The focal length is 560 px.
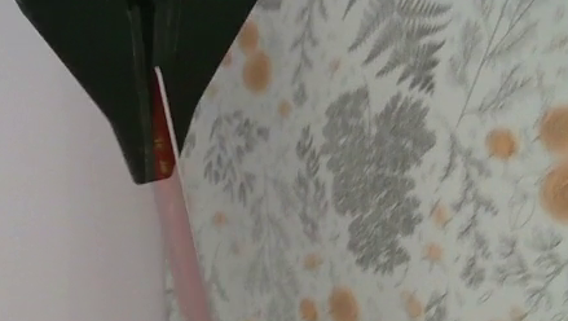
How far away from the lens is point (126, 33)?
0.115 metres

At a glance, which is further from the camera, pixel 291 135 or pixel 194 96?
pixel 291 135

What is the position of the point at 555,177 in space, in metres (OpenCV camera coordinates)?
(0.174, 0.012, 0.371)

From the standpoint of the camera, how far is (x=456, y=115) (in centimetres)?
41.8

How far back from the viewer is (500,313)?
388mm

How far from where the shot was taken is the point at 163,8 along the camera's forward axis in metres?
0.118

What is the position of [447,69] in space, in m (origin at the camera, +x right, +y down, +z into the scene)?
(0.119, -0.067, 0.425)

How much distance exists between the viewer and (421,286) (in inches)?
16.88

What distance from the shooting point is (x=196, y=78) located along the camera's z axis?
13.5 cm

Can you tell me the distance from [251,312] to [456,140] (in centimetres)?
26.5

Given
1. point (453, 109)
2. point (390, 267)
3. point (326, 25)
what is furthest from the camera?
point (326, 25)

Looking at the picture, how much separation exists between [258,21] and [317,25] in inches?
3.05

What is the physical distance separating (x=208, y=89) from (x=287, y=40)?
119 mm

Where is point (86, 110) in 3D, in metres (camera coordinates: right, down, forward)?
(-0.214, -0.054, 0.594)

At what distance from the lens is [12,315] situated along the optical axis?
515 mm

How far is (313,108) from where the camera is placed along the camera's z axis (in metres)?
0.508

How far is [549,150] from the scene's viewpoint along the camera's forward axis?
1.227ft

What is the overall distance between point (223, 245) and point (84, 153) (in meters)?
0.178

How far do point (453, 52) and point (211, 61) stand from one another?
32.7 centimetres

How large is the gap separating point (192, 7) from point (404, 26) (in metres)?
0.360

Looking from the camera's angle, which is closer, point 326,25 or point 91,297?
point 326,25

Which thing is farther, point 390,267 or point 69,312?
point 69,312

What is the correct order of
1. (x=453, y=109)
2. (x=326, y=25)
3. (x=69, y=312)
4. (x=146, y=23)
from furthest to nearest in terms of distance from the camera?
(x=69, y=312), (x=326, y=25), (x=453, y=109), (x=146, y=23)
